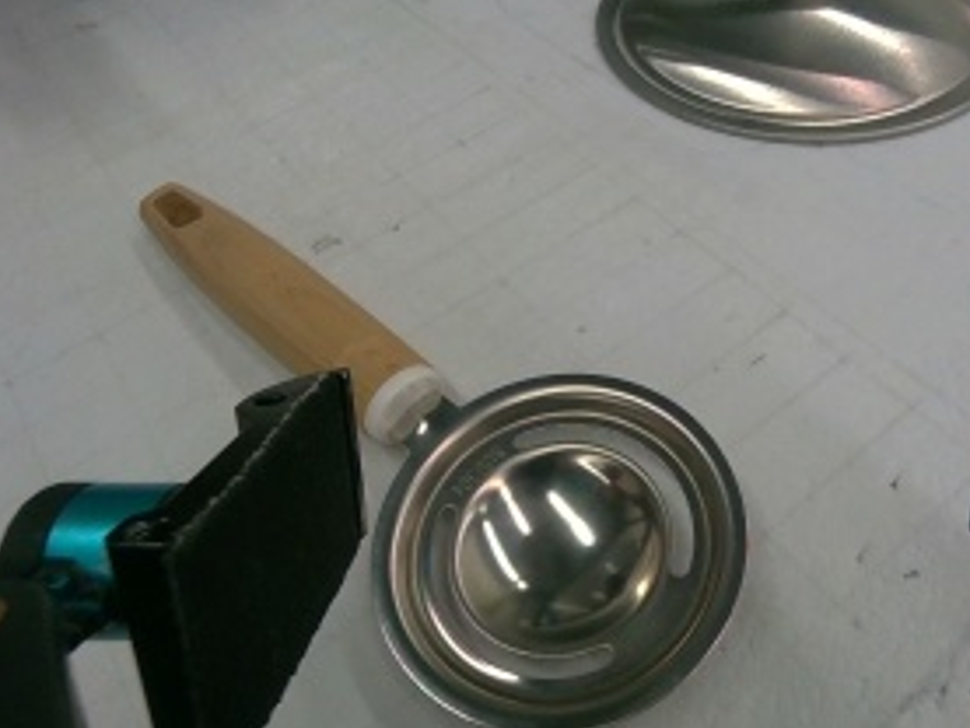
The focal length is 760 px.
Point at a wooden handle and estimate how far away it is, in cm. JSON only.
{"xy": [302, 316], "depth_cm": 17.6}
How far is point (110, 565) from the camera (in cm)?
6.2
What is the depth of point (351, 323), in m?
0.175
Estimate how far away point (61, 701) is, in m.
0.050
